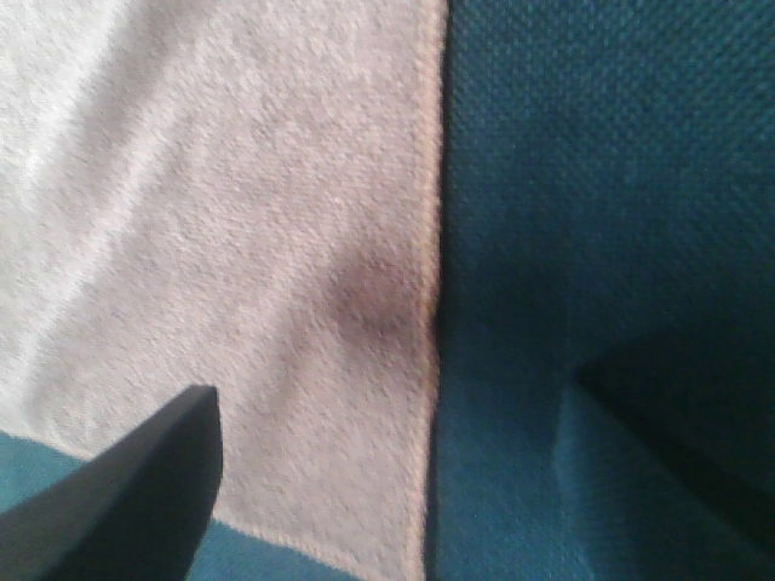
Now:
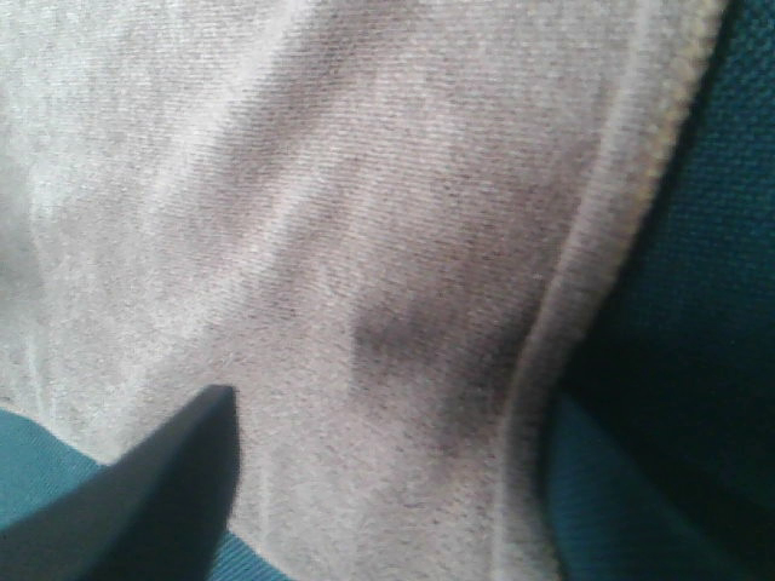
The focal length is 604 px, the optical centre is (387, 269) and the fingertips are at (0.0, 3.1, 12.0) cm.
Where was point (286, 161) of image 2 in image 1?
[132, 125]
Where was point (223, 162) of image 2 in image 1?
[80, 133]
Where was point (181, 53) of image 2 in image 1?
[37, 39]
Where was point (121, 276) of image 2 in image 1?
[10, 253]
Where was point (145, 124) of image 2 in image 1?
[15, 108]
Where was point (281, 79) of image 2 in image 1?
[116, 49]
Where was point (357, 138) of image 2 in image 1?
[187, 97]
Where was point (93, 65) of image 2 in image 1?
out of view
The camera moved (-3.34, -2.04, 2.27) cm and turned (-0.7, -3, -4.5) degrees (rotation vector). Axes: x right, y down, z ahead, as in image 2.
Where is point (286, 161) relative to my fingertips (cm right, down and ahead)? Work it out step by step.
In image 1: (132, 125)
Lens distortion: small
Corrected for the turn = (132, 125) rotated by (0.7, 3, 4.5) degrees = (180, 102)
Disparity in x = 180 - 286 = -106 px
Pixels from centre = 180 - 387 = -207 px
Depth = (focal length * move right - pixels from centre * move ahead) / disparity = (604 * (-3.34) - (-207) * 2.27) / (-106) = (-2017.36 - (-469.89)) / (-106) = -1547.47 / (-106) = 14.6 cm
Right of the camera = (x - centre x) * depth / focal length = (286 - 387) * 14.6 / 604 = -2.4 cm
Down from the camera = (y - centre y) * depth / focal length = (161 - 269) * 14.6 / 604 = -2.6 cm
From the fingertips = (right, down, depth) - fingertips = (-2.4, -2.6, 14.6) - (0.0, 3.1, 12.0) = (-2.4, -5.7, 2.6) cm
Between the fingers? no
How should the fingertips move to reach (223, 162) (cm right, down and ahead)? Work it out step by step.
In image 1: (80, 133)
Lens distortion: small
Corrected for the turn = (80, 133) rotated by (0.7, 3, 4.5) degrees = (129, 107)
Disparity in x = 129 - 223 = -94 px
Pixels from centre = 129 - 387 = -258 px
Depth = (focal length * move right - pixels from centre * move ahead) / disparity = (604 * (-3.34) - (-258) * 2.27) / (-94) = (-2017.36 - (-585.66)) / (-94) = -1431.7 / (-94) = 15.2 cm
Right of the camera = (x - centre x) * depth / focal length = (223 - 387) * 15.2 / 604 = -4.1 cm
Down from the camera = (y - centre y) * depth / focal length = (162 - 269) * 15.2 / 604 = -2.7 cm
From the fingertips = (right, down, depth) - fingertips = (-4.1, -2.7, 15.2) - (0.0, 3.1, 12.0) = (-4.1, -5.8, 3.2) cm
Between the fingers? no
